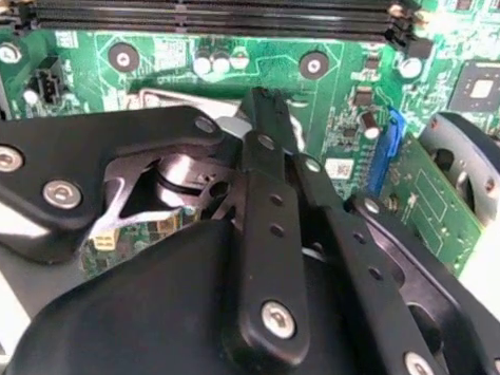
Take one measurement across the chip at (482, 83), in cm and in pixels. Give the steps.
Physical span ≈ 2.2 cm
Endpoints: (472, 111), (491, 61)
Apparent span = √((491 − 472)² + (111 − 61)²) = 53 px
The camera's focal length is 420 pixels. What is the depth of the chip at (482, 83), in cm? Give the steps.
Distance = focal length × physical span ÷ apparent span = 420 × 2.2 ÷ 53 = 17.4 cm
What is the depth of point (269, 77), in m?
0.170
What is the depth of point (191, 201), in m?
0.118
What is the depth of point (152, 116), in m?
0.107
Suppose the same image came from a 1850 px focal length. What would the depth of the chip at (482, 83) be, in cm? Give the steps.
Distance = focal length × physical span ÷ apparent span = 1850 × 2.2 ÷ 53 = 76.8 cm
